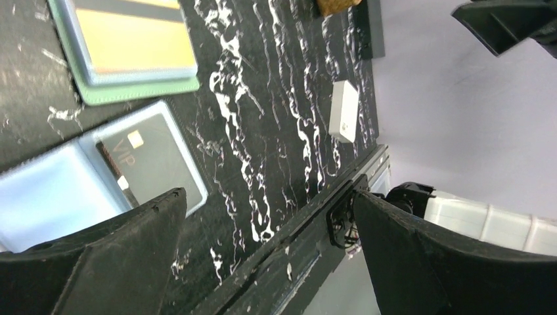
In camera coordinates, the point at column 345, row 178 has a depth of 57.4 centimeters.
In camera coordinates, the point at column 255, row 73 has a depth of 34.6 centimeters.
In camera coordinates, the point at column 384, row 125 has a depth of 77.4 centimeters.
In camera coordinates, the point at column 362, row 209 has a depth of 13.8 centimeters.
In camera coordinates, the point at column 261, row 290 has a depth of 36.2 centimeters.
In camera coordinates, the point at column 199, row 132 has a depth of 27.9 centimeters.
